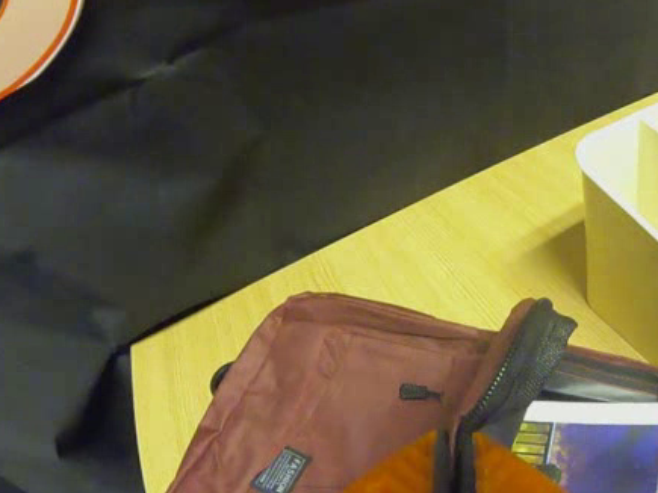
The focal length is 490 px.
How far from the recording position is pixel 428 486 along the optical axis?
10.7 centimetres

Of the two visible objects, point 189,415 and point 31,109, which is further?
point 189,415

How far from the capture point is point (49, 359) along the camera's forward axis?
0.520 metres

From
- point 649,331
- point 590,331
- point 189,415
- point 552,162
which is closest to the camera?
point 649,331

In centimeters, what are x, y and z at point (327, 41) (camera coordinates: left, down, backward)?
(0.9, -21.4, -41.3)

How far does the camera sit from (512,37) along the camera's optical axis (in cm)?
46.2

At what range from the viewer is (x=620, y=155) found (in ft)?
1.204

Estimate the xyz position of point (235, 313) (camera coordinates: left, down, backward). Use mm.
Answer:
(119, 94, -592)

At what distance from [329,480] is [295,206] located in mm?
337

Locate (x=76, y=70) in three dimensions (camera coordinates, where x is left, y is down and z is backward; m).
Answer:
(0.225, -0.165, -0.349)

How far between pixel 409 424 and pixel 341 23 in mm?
396

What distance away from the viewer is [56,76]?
344 mm

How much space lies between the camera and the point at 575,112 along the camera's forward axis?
1.927 ft

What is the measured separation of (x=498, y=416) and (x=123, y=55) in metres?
0.402

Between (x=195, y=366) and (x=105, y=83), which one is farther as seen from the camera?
(x=195, y=366)

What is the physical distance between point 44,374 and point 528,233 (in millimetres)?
626

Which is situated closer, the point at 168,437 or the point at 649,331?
the point at 649,331

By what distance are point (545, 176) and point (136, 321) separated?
0.576 meters

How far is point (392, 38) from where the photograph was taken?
1.407 ft

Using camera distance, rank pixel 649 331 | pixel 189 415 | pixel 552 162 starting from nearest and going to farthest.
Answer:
1. pixel 649 331
2. pixel 189 415
3. pixel 552 162

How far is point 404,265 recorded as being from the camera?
56.2 centimetres

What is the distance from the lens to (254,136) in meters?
0.468

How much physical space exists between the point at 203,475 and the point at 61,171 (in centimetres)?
32.8
